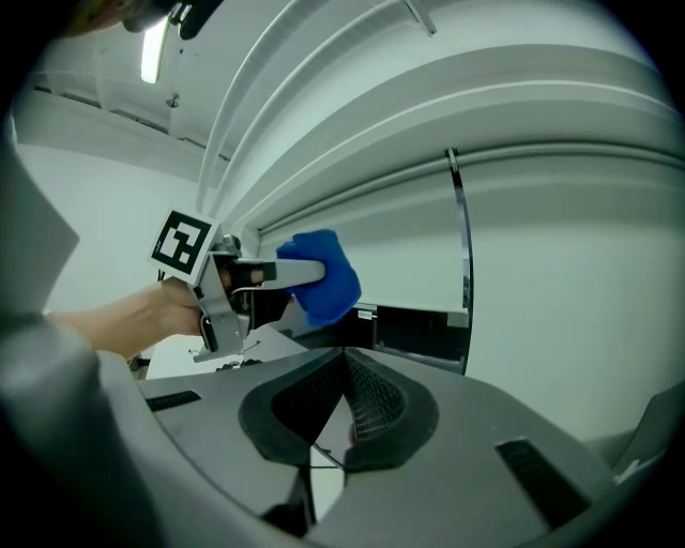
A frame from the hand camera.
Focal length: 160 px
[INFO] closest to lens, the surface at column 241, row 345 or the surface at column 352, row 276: surface at column 241, row 345
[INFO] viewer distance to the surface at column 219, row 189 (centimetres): 122.9
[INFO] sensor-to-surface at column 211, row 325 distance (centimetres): 13.3
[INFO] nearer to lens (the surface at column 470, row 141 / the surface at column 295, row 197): surface at column 470, row 141
